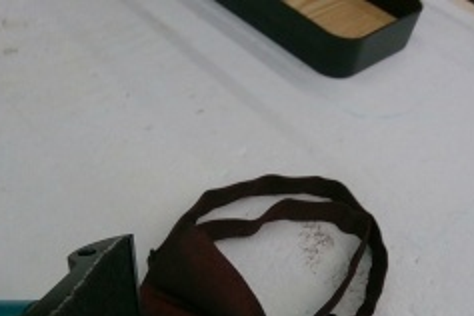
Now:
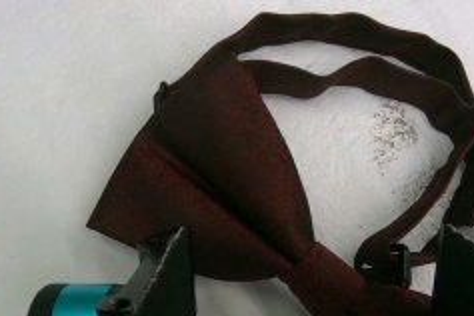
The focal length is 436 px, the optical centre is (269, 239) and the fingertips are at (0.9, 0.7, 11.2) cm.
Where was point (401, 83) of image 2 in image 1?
[310, 209]
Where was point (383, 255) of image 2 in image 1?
out of view
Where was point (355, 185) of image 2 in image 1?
[296, 284]
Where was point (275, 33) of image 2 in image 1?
[218, 199]
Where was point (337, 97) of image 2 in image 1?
[270, 229]
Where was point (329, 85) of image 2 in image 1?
[262, 223]
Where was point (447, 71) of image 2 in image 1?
[340, 194]
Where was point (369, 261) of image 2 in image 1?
out of view
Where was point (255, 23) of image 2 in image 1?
[203, 198]
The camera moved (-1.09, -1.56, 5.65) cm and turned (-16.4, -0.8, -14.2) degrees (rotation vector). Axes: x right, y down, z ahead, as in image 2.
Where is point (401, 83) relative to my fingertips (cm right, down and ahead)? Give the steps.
Same point in image 1: (310, 209)
Lens distortion: small
Without the rotation = (310, 209) rotated by (16.4, 0.8, 14.2) degrees = (341, 91)
Disparity in x = 341 − 401 = -60 px
Pixels from centre = 341 − 269 = 72 px
Depth = (focal length × move right − pixels from centre × move ahead) ÷ disparity = (436 × (-1.09) − 72 × 5.65) ÷ (-60) = (-475.24 − 406.8) ÷ (-60) = -882.04 ÷ (-60) = 14.7 cm
Right of the camera = (x − centre x) × depth ÷ focal length = (401 − 269) × 14.7 ÷ 436 = 4.5 cm
Down from the camera = (y − centre y) × depth ÷ focal length = (83 − 239) × 14.7 ÷ 436 = -5.3 cm
From the fingertips = (right, down, depth) − fingertips = (4.5, -5.3, 14.7) − (0.9, 0.7, 11.2) = (3.6, -6.0, 3.5) cm
If I closed now, would that point be between the fingertips? no
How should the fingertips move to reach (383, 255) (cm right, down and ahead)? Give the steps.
Same point in image 1: out of view, so can't triangulate
Depth by eye ≈ 10.5 cm
Right of the camera = (x − centre x) × depth ÷ focal length = (383 − 269) × 10.5 ÷ 436 = 2.7 cm
Down from the camera = (y − centre y) × depth ÷ focal length = (255 − 239) × 10.5 ÷ 436 = 0.4 cm
From the fingertips = (right, down, depth) − fingertips = (2.7, 0.4, 10.5) − (0.9, 0.7, 11.2) = (1.8, -0.3, -0.7) cm
If I closed now, would that point be between the fingertips? yes
